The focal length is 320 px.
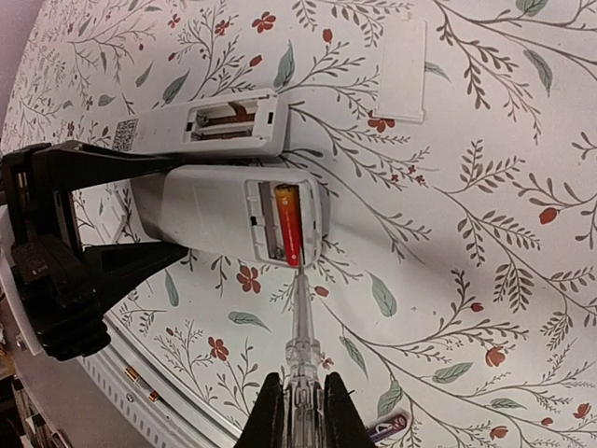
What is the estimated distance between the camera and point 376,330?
167 mm

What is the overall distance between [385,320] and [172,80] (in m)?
0.224

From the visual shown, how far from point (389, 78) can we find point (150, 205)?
0.164 meters

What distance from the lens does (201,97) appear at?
20.4 cm

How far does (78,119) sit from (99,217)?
0.119m

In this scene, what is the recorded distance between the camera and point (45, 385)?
1.289ft

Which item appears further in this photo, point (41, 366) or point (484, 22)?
point (41, 366)

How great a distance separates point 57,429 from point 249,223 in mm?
663

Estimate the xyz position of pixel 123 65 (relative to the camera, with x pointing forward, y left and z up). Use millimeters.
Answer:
(241, 164, 146)

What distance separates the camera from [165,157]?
17.5 centimetres

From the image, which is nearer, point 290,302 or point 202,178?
point 202,178

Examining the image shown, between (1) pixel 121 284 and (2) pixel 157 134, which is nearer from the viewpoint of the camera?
(1) pixel 121 284

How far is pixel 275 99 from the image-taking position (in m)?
0.163

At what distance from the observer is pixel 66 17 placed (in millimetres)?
303

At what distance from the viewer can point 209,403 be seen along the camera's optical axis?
0.222m

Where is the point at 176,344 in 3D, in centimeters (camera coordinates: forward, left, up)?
(22.9, 9.8, -9.8)

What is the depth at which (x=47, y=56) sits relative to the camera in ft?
1.064

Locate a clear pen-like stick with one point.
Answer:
[300,327]

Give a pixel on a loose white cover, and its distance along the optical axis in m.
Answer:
[403, 70], 0.151 m
